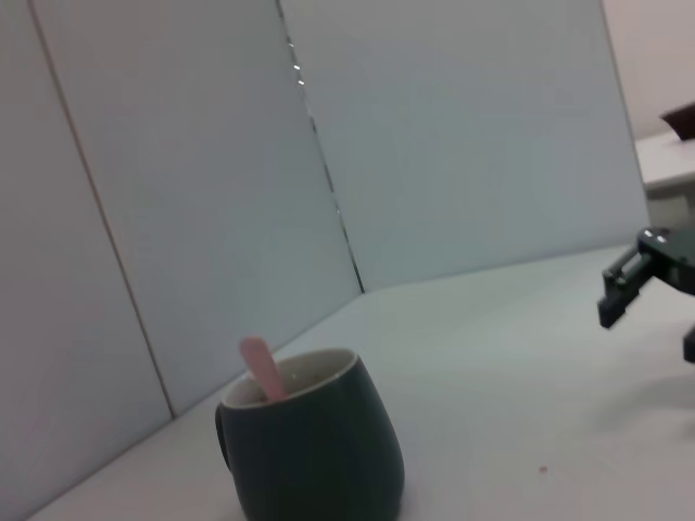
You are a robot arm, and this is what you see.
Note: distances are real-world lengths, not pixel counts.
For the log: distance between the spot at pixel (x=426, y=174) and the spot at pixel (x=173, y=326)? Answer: 0.412 meters.
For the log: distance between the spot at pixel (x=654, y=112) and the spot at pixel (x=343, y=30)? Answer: 1.727 meters.
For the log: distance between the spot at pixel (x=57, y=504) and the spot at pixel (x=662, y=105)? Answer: 2.261 meters.
